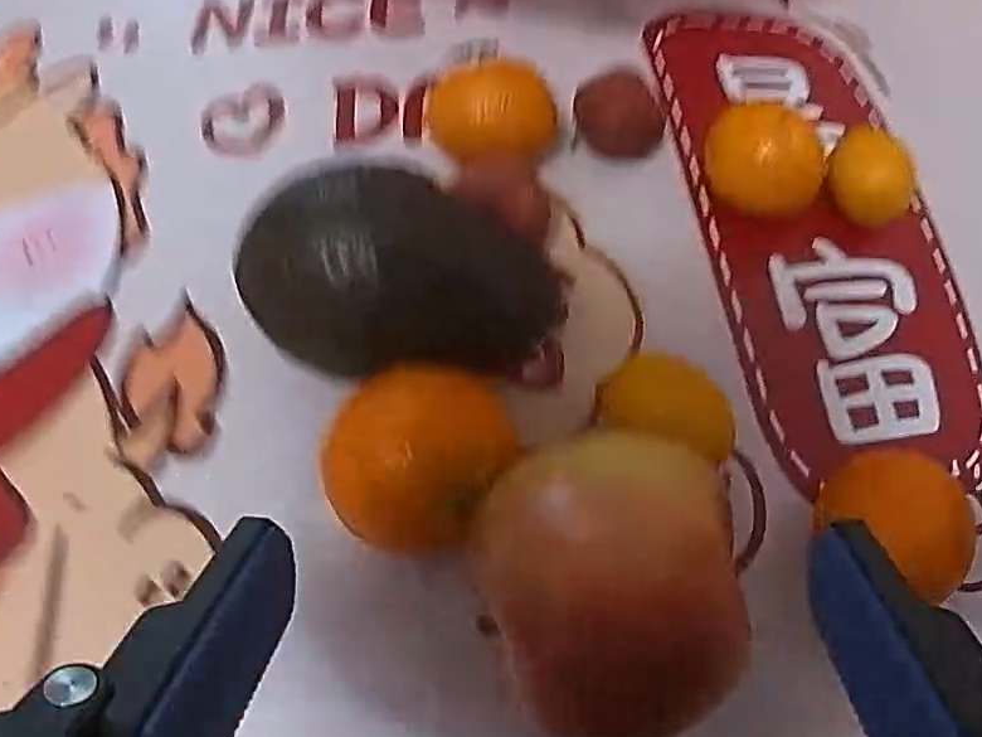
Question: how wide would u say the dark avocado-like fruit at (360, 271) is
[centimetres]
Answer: 4.9cm.

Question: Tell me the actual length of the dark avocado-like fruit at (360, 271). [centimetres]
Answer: 7.9cm.

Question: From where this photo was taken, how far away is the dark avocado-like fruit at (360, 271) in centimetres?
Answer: 17.2cm.

